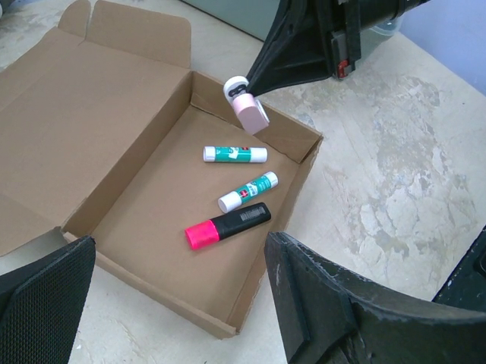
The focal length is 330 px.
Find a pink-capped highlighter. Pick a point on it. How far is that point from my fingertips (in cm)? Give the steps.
Where the fingertips would meet: at (184, 238), depth ≈ 14.8 cm
Pink-capped highlighter: at (228, 224), depth ≈ 37.5 cm
Ahead = object depth - fingertip depth = 37.5 - 14.8 = 22.7 cm
Right of the fingertips ≈ 3.8 cm
Down from the fingertips ≈ 2.2 cm
Straight-line distance = √(ahead² + right² + down²) = √(22.7² + 3.8² + 2.2²) = 23.1 cm
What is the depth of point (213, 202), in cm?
40.3
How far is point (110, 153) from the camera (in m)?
0.351
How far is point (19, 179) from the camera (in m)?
0.336
